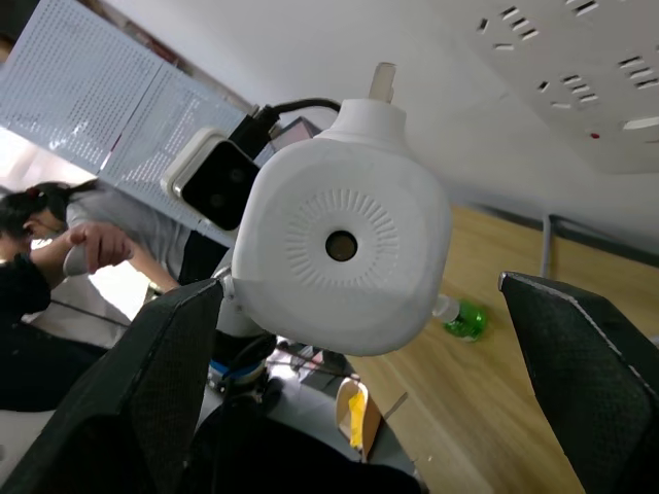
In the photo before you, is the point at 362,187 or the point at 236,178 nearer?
the point at 362,187

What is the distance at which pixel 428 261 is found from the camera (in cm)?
10.0

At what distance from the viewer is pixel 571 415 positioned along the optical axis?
0.242ft

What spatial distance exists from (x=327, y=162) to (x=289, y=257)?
0.03 meters

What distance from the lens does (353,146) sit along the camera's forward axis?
0.10m

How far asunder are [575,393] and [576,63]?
0.17m

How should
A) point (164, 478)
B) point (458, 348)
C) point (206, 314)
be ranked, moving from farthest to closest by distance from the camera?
1. point (458, 348)
2. point (206, 314)
3. point (164, 478)

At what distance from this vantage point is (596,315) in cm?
7.2

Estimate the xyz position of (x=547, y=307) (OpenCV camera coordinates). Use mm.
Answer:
(45, 12, 84)

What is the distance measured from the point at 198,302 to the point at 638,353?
0.271 feet

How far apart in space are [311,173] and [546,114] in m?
0.22

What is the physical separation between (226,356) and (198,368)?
0.929 ft

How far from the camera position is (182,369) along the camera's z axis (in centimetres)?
7.5

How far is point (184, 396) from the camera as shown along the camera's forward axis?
0.249 ft

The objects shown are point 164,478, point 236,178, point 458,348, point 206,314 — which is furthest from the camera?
point 458,348

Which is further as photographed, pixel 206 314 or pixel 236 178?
pixel 236 178

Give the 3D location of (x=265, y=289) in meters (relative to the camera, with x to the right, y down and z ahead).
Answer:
(-0.017, 0.011, 0.104)

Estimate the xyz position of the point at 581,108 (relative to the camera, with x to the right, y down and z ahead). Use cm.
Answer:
(13.9, -7.8, 22.2)

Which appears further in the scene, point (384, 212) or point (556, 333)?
point (384, 212)

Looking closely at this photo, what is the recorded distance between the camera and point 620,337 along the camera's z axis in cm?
6.7

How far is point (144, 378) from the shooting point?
0.06 metres

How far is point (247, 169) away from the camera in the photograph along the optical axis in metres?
0.22
